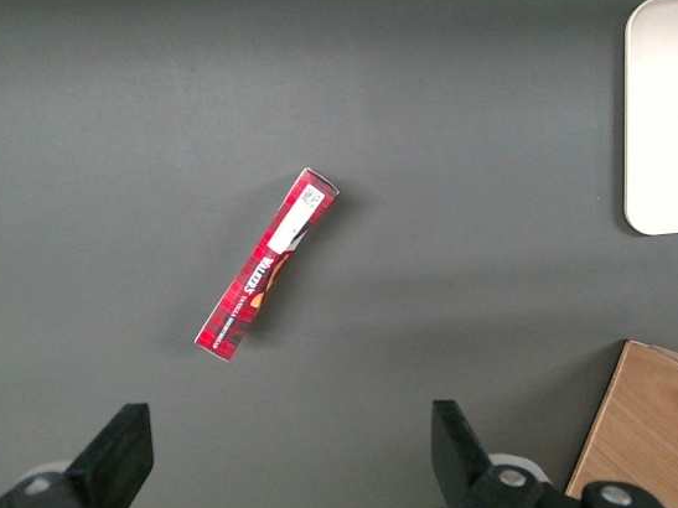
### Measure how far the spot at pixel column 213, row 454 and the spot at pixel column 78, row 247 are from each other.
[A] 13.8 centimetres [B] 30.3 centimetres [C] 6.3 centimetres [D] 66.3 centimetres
B

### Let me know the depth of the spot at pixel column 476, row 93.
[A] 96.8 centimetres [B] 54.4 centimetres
B

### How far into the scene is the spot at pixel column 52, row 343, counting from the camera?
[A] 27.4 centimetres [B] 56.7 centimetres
B

